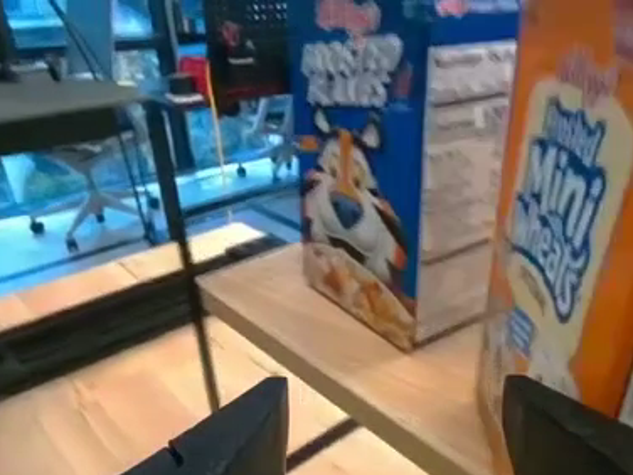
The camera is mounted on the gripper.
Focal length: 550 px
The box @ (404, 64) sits 10 cm from the gripper's fingertips.
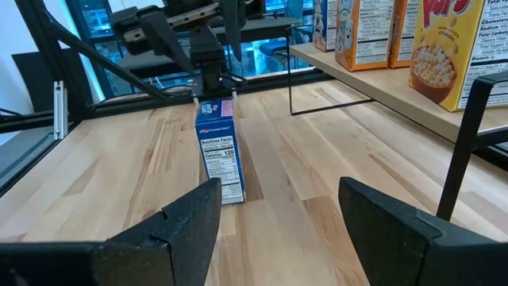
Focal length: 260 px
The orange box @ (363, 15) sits 24 cm from the gripper's fingertips.
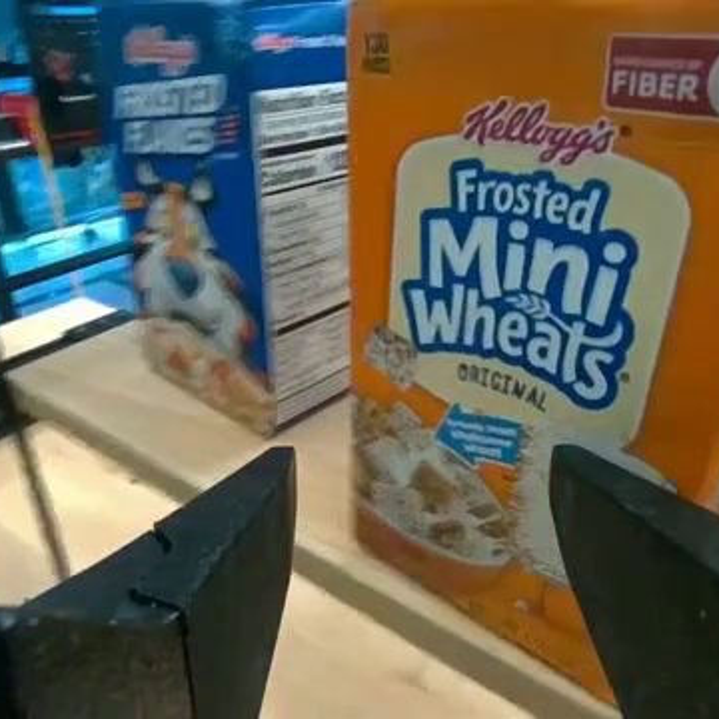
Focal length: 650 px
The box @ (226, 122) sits 11 cm from the gripper's fingertips.
